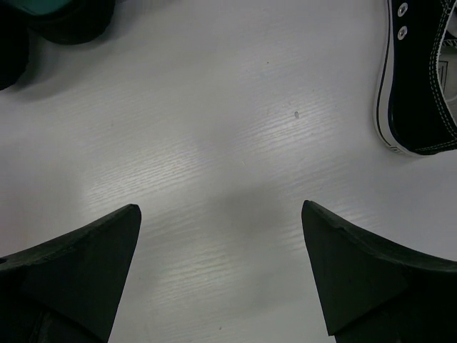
**Question:** The dark shoe at pixel [13, 31] within 500 mm of the fingers' ends?
**Answer:** Yes

**Question:** Is the black sneaker at pixel [415, 121] right of the gripper or left of it?
**Answer:** right

**Question:** What forward advance puts the fingertips level with the black sneaker at pixel [415, 121]? (in millimeters) Roughly is fine.
**Answer:** 68

